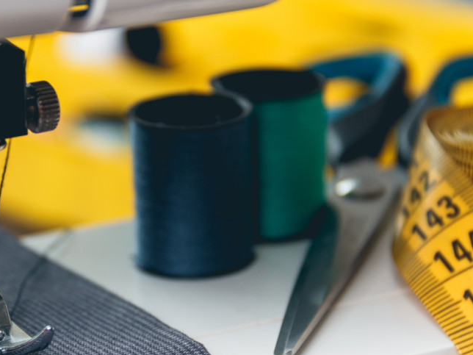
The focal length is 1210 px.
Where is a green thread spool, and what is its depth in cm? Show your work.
Location: (286, 145)
Endpoints: (275, 70), (296, 237)
Span in pixels = √((296 − 275)² + (237 − 70)²) = 168 px
Real span ≈ 3.8 cm
Distance from the camera = focal length × real span / span in pixels = 1210 × 3.8 / 168 = 27.4 cm
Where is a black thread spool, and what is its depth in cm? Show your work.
Location: (192, 184)
Endpoints: (191, 94), (195, 275)
Span in pixels = √((195 − 191)² + (275 − 94)²) = 181 px
Real span ≈ 3.8 cm
Distance from the camera = focal length × real span / span in pixels = 1210 × 3.8 / 181 = 25.4 cm
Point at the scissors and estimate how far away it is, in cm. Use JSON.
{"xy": [348, 193], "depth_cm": 29.7}
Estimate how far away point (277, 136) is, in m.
0.27
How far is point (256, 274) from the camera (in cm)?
26.2
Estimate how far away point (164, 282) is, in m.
0.26
